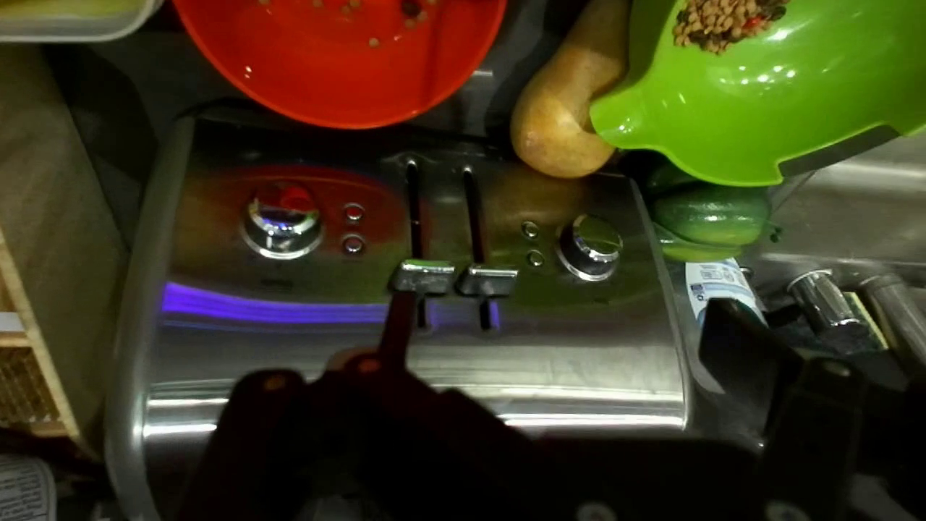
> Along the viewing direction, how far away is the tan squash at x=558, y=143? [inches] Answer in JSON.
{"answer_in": 11.2}
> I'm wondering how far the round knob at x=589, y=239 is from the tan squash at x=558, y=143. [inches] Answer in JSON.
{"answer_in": 2.2}
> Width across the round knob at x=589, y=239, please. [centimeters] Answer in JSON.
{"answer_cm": 3.3}
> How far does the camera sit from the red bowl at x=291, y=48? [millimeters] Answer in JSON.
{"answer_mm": 266}
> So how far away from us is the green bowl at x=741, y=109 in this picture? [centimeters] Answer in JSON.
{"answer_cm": 29.2}
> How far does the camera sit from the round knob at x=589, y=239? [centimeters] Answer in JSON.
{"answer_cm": 28.8}
